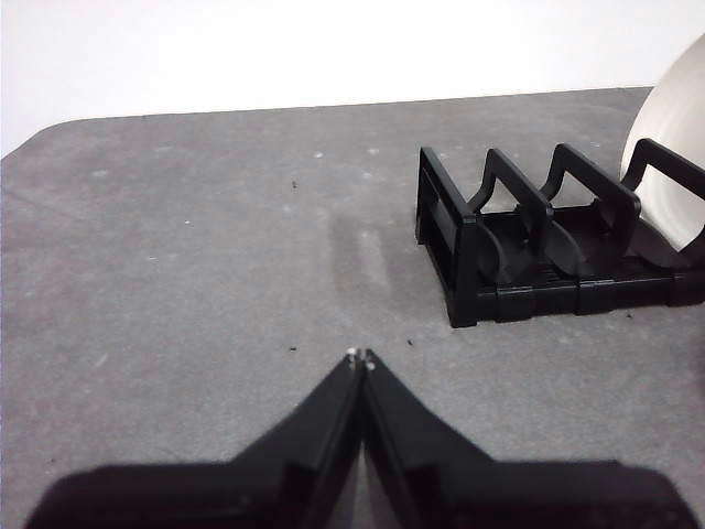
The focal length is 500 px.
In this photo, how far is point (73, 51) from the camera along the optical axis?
667 mm

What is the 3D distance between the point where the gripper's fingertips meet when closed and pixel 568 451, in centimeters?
16.5

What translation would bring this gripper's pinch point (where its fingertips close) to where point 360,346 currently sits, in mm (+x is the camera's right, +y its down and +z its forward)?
(0, 24, 176)

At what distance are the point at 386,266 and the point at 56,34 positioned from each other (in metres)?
0.582

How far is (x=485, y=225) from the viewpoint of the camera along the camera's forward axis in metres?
0.395

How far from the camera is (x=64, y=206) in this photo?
475 millimetres

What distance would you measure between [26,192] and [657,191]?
581 mm

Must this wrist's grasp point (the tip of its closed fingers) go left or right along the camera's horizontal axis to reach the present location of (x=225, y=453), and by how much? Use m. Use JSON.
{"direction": "left", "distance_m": 0.066}

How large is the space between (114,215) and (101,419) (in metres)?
0.247

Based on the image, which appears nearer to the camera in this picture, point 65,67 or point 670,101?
point 670,101

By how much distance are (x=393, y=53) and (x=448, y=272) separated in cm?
49.6

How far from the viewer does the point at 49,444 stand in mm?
252

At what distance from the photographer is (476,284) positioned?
310 mm

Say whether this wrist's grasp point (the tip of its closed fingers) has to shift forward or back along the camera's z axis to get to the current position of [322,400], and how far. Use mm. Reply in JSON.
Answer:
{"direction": "back", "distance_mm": 33}

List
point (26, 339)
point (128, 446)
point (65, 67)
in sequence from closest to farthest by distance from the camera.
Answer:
point (128, 446)
point (26, 339)
point (65, 67)

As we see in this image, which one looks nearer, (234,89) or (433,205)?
(433,205)

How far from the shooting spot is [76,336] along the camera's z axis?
0.319 meters

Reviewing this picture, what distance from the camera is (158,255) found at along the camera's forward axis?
399 mm

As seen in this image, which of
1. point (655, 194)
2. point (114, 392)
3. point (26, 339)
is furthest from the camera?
point (655, 194)

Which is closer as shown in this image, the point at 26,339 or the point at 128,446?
the point at 128,446

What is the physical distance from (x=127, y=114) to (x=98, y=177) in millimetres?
234

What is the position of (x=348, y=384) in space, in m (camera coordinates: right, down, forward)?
(-0.003, 0.026, 0.108)

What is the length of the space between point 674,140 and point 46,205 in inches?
21.92

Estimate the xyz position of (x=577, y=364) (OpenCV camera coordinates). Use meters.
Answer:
(0.127, 0.058, 0.295)

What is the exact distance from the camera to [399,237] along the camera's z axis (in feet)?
1.374

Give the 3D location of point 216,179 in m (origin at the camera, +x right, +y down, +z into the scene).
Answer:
(-0.151, -0.090, 0.525)

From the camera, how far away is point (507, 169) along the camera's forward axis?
0.351 m
